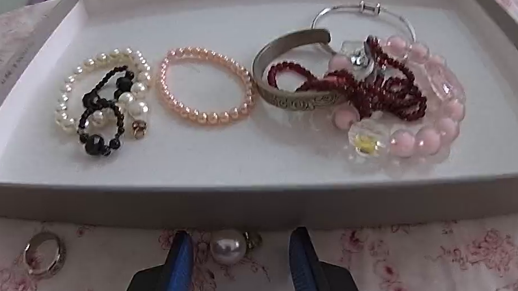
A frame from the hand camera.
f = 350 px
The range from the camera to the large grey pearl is 12 cm.
